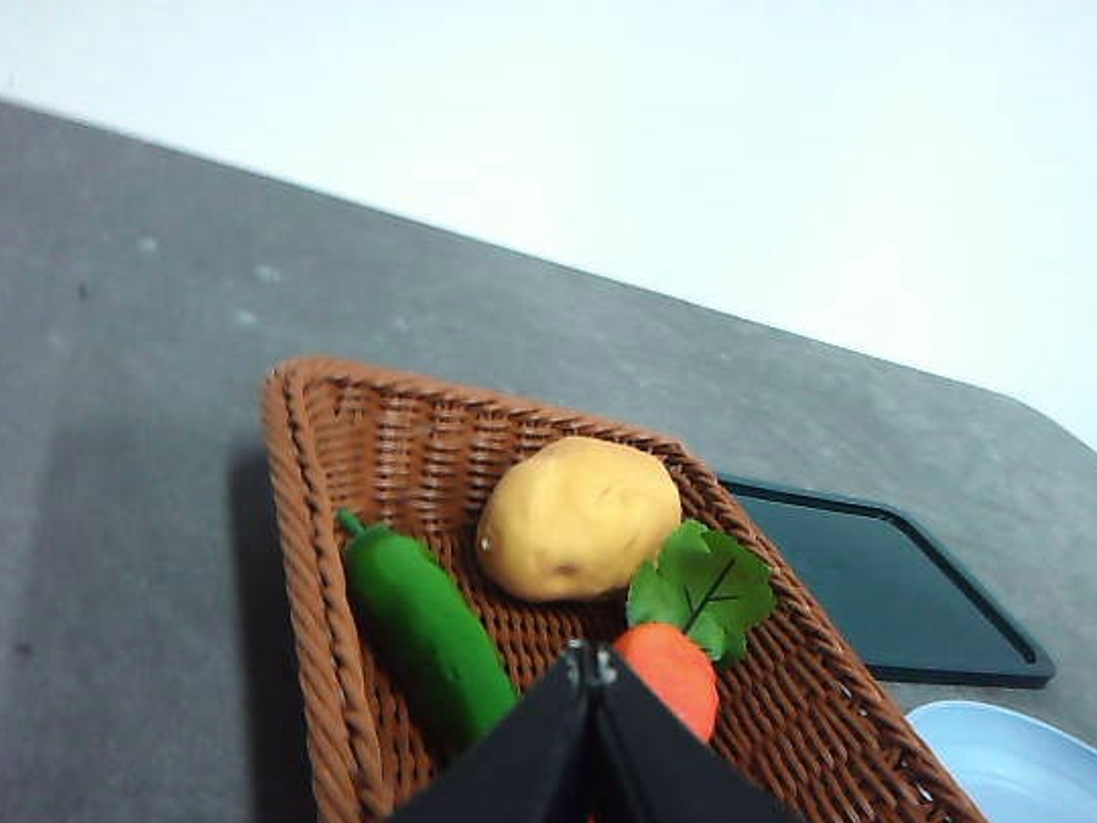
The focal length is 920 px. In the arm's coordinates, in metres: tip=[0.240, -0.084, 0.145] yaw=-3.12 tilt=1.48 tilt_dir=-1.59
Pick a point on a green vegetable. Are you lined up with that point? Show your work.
Green vegetable: at (427, 628)
Spot straight below the gripper: below the image
Offset right in the image ≈ -0.014 m
Offset up in the image ≈ 0.126 m
Image right, in the arm's axes = (cos(yaw), sin(yaw)) = (cos(-3.12), sin(-3.12)) = (-1.000, -0.022)
Image up, in the arm's axes = (-sin(yaw), cos(yaw)) = (0.022, -1.000)
Move = offset right × image right + offset up × image up = -0.014 × (-1.000, -0.022) + 0.126 × (0.022, -1.000) = (0.017, -0.126) m
Target = tip + move = (0.240, -0.084) + (0.017, -0.126) = (0.257, -0.210) m
Distance to move = √(0.017² + (-0.126)²) = 0.127 m
Lined up (within 0.02 m)? 0.127 ≥ 0.02, so no
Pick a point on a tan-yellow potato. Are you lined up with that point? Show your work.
Tan-yellow potato: at (575, 515)
Spot straight below the gripper: below the image
Offset right in the image ≈ 0.023 m
Offset up in the image ≈ 0.186 m
Image right, in the arm's axes = (cos(yaw), sin(yaw)) = (cos(-3.12), sin(-3.12)) = (-1.000, -0.022)
Image up, in the arm's axes = (-sin(yaw), cos(yaw)) = (0.022, -1.000)
Move = offset right × image right + offset up × image up = 0.023 × (-1.000, -0.022) + 0.186 × (0.022, -1.000) = (-0.019, -0.187) m
Target = tip + move = (0.240, -0.084) + (-0.019, -0.187) = (0.221, -0.271) m
Distance to move = √((-0.019)² + (-0.187)²) = 0.188 m
Lined up (within 0.02 m)? 0.188 ≥ 0.02, so no
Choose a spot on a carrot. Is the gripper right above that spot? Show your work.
Carrot: at (671, 677)
Spot straight below the gripper: below the image
Offset right in the image ≈ 0.063 m
Offset up in the image ≈ 0.129 m
Image right, in the arm's axes = (cos(yaw), sin(yaw)) = (cos(-3.12), sin(-3.12)) = (-1.000, -0.022)
Image up, in the arm's axes = (-sin(yaw), cos(yaw)) = (0.022, -1.000)
Move = offset right × image right + offset up × image up = 0.063 × (-1.000, -0.022) + 0.129 × (0.022, -1.000) = (-0.060, -0.130) m
Target = tip + move = (0.240, -0.084) + (-0.060, -0.130) = (0.180, -0.214) m
Distance to move = √((-0.060)² + (-0.130)²) = 0.143 m
Lined up (within 0.02 m)? 0.143 ≥ 0.02, so no
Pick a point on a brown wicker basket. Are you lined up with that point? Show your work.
Brown wicker basket: at (309, 551)
Spot straight below the gripper: below the image
Offset right in the image ≈ -0.053 m
Offset up in the image ≈ 0.107 m
Image right, in the arm's axes = (cos(yaw), sin(yaw)) = (cos(-3.12), sin(-3.12)) = (-1.000, -0.022)
Image up, in the arm's axes = (-sin(yaw), cos(yaw)) = (0.022, -1.000)
Move = offset right × image right + offset up × image up = -0.053 × (-1.000, -0.022) + 0.107 × (0.022, -1.000) = (0.055, -0.106) m
Target = tip + move = (0.240, -0.084) + (0.055, -0.106) = (0.295, -0.190) m
Distance to move = √(0.055² + (-0.106)²) = 0.119 m
Lined up (within 0.02 m)? 0.119 ≥ 0.02, so no
